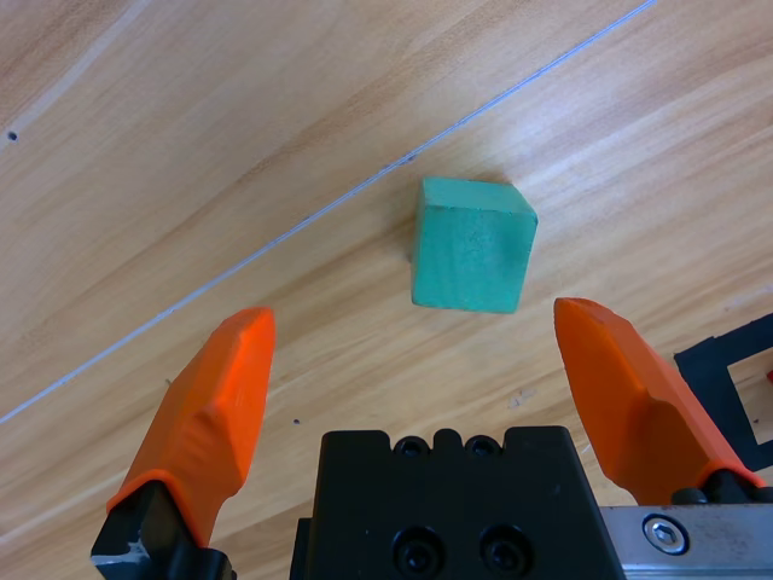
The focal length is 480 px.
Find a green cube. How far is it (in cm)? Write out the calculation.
Pixel: (471, 243)
Edge pixels: (415, 240), (531, 251)
Apparent size = √((531 - 415)² + (251 - 240)²) = 117 px
Real size ≈ 4.2 cm
Depth = focal length · real size / apparent size = 480 · 4.2 / 117 = 17.2 cm
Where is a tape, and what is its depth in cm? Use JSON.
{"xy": [725, 363], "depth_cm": 23.7}
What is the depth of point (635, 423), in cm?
9.6
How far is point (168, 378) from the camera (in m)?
0.25
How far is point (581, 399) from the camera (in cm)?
12.3
